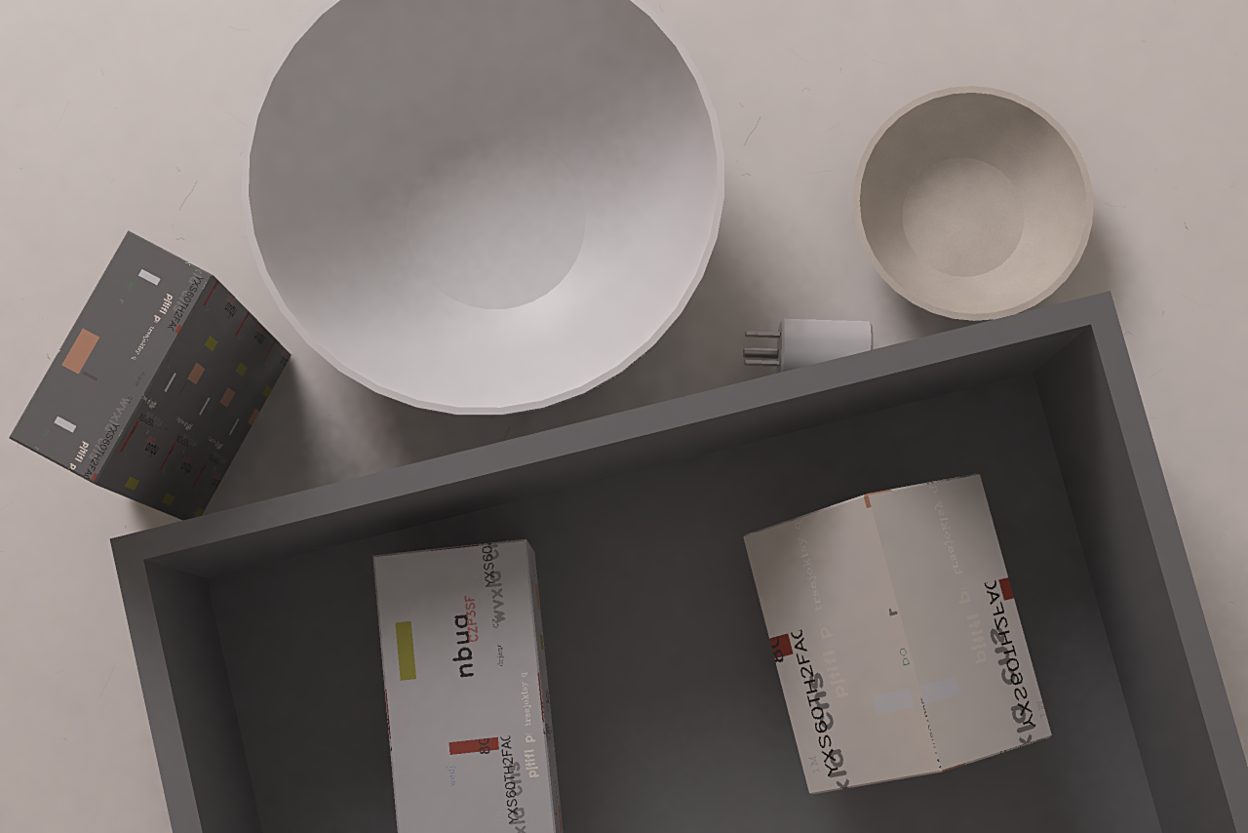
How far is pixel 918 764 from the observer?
2.604 ft

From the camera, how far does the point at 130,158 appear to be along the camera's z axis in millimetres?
928

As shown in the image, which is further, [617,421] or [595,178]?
[595,178]

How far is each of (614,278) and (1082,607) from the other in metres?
0.252

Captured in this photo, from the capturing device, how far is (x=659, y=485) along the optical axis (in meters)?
0.903

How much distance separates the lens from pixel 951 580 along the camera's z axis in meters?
0.814

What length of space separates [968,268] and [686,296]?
15.5cm

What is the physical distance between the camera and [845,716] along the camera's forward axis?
2.699 feet

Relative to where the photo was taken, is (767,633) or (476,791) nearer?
(476,791)

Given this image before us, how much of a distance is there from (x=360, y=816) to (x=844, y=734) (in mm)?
217

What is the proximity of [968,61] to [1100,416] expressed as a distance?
0.669ft

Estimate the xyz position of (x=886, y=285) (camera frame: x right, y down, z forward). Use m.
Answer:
(0.119, -0.059, 0.918)

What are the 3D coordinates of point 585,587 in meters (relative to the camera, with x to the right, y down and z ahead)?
(-0.017, 0.075, 0.897)

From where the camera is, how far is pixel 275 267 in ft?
2.795

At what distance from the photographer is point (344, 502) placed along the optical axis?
785 millimetres

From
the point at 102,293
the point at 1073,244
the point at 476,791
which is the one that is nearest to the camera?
the point at 102,293

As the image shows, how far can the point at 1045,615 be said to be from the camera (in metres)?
0.894
